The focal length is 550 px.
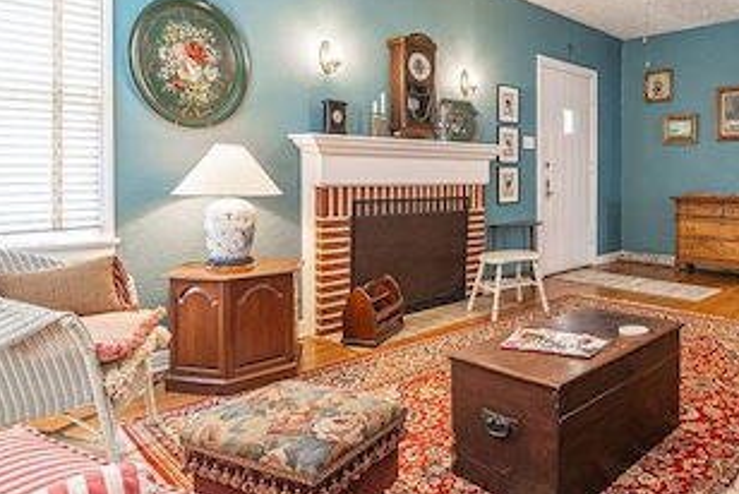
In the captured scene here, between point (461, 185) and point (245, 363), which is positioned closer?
point (245, 363)

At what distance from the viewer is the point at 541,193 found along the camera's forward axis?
515 centimetres

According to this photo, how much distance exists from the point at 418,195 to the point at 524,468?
8.63 feet

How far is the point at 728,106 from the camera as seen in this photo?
189 inches

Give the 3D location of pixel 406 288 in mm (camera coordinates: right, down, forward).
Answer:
(335, 277, 4109)

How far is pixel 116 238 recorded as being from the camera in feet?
10.4

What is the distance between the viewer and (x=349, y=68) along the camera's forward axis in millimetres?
3813

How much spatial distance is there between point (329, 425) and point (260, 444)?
0.16 metres

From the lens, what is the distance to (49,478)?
124 centimetres

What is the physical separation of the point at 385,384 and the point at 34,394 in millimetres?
1277

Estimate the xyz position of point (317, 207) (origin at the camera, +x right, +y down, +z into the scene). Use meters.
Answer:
(-0.24, -0.27, 3.64)

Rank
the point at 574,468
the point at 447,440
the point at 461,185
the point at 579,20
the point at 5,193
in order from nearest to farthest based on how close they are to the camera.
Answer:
the point at 574,468 < the point at 447,440 < the point at 5,193 < the point at 461,185 < the point at 579,20

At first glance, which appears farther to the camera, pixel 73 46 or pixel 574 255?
pixel 574 255

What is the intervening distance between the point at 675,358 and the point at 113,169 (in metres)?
2.77

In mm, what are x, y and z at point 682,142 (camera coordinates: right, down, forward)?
(3383, -1104, 5240)

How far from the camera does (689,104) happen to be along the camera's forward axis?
511 cm

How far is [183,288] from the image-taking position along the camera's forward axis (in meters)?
3.05

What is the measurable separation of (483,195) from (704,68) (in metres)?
2.88

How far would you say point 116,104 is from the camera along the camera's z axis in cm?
314

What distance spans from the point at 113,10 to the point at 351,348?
2.14 meters

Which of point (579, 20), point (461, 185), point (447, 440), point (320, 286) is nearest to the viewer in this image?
point (447, 440)

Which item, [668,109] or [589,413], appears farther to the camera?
[668,109]

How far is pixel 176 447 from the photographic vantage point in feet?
8.09
